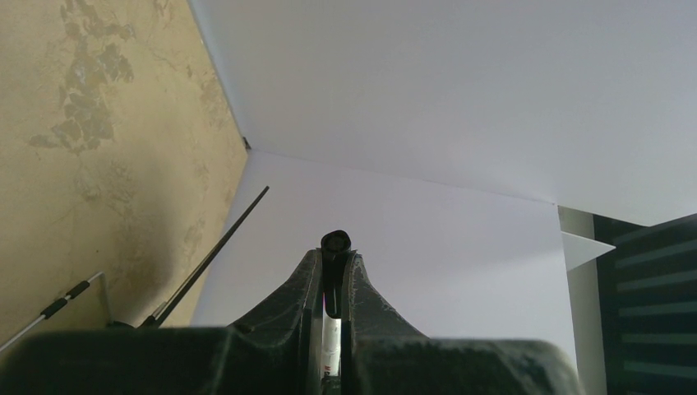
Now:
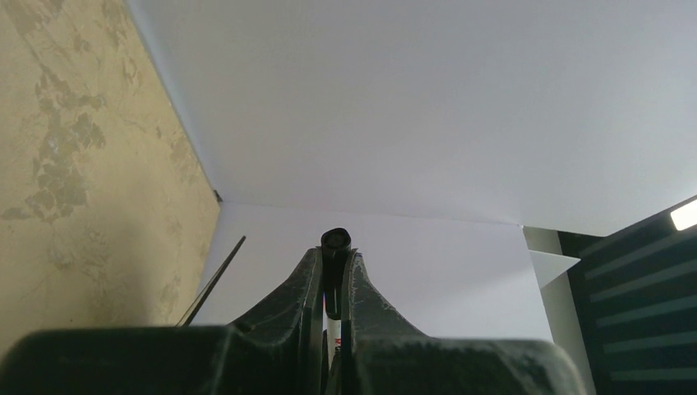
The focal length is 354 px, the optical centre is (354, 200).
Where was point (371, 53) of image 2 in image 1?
[419, 0]
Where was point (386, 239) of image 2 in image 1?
[412, 204]
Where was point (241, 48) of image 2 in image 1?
out of view
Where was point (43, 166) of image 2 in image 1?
[69, 95]
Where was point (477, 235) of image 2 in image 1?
[507, 210]
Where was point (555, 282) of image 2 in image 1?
[583, 267]
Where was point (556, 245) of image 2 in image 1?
[589, 228]
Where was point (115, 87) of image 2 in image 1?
[145, 18]
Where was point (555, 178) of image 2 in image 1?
[604, 159]
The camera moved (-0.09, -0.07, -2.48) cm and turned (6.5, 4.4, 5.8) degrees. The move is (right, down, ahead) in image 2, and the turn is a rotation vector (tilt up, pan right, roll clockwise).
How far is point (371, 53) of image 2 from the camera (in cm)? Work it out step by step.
In image 1: (419, 0)
Lens distortion: small
Without the rotation = (419, 0) rotated by (-6.5, -4.4, -5.8) degrees = (371, 48)
Parallax in y = 48 - 53 = -5 px, too small to triangulate
Estimated depth ≈ 59.5 cm
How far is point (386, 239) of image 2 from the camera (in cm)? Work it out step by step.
In image 1: (412, 204)
Lens distortion: small
Without the rotation = (412, 204) rotated by (-6.5, -4.4, -5.8) degrees = (387, 240)
Parallax in x = 387 - 386 = 1 px, too small to triangulate
Estimated depth ≈ 103.4 cm
